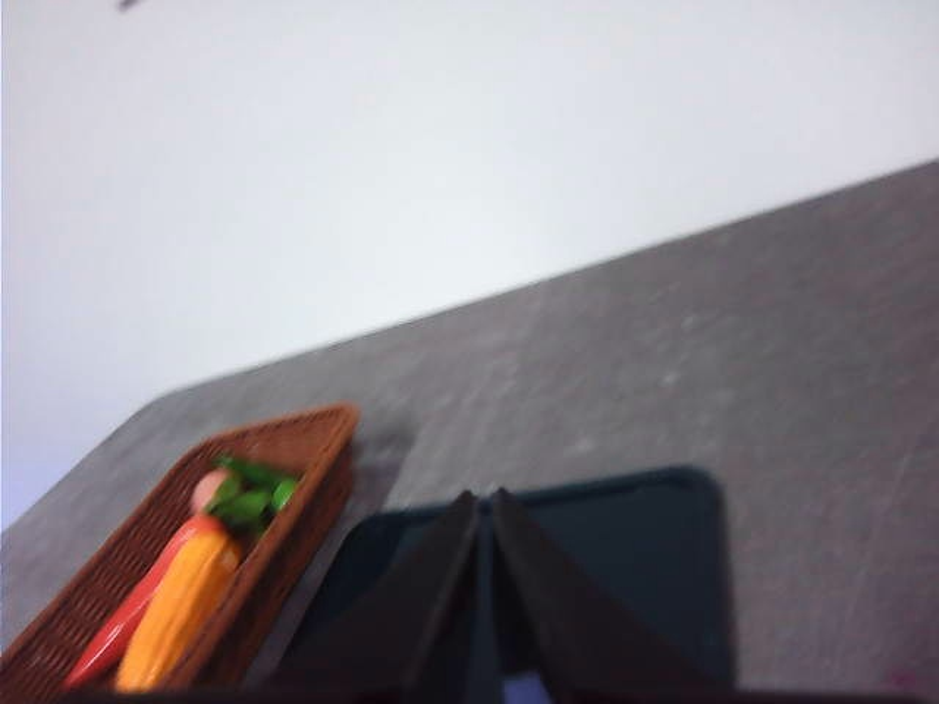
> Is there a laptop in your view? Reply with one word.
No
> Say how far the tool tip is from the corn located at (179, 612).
Looks like 38.7 cm.
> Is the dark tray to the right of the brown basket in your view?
Yes, the dark tray is to the right of the brown basket.
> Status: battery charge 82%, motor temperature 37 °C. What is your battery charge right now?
My battery charge is 82%.
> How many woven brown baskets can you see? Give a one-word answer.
One
